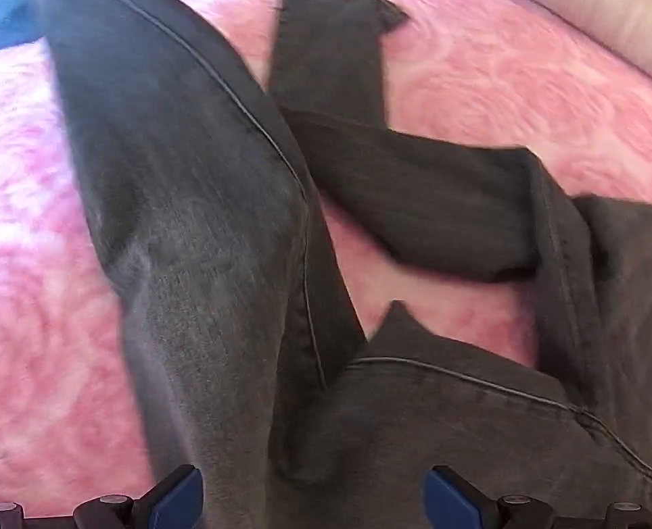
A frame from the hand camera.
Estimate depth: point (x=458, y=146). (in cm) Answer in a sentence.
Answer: Along the camera's viewing axis, point (x=458, y=146) is 40.0 cm out.
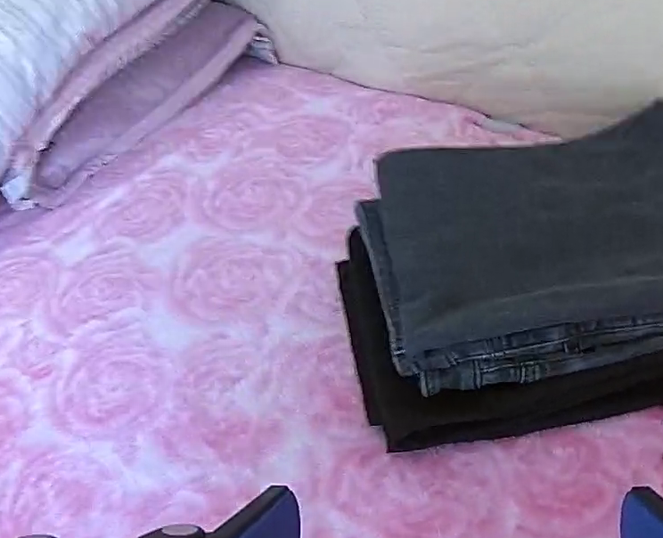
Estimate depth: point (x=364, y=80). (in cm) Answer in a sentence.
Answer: Along the camera's viewing axis, point (x=364, y=80) is 88.1 cm out.
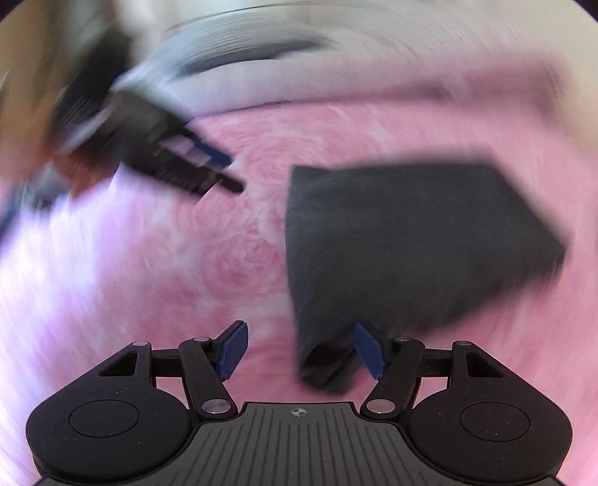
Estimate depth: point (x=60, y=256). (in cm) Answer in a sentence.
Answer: Along the camera's viewing axis, point (x=60, y=256) is 29.4 cm out.
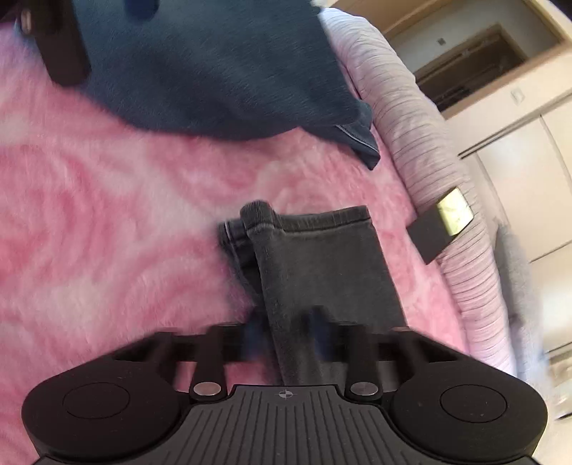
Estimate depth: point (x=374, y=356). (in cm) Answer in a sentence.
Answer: Along the camera's viewing axis, point (x=374, y=356) is 7.4 cm out.
